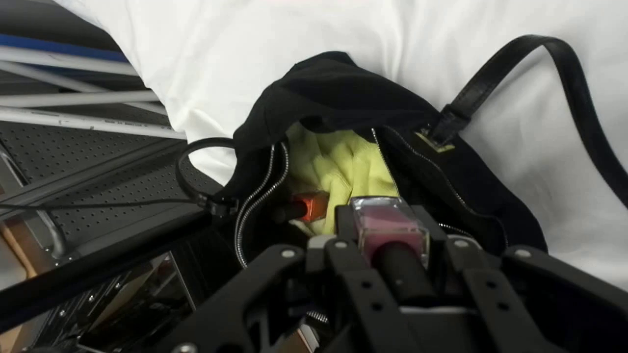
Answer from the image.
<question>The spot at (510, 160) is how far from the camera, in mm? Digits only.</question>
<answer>326</answer>
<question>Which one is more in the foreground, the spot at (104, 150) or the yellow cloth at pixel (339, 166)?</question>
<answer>yellow cloth at pixel (339, 166)</answer>
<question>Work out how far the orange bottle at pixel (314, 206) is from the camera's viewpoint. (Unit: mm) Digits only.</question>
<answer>359</answer>
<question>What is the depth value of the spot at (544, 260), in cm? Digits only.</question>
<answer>11.6</answer>
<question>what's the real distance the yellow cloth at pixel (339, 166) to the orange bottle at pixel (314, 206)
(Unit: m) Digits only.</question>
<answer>0.047</answer>
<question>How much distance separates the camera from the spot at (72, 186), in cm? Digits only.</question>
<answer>86.5</answer>
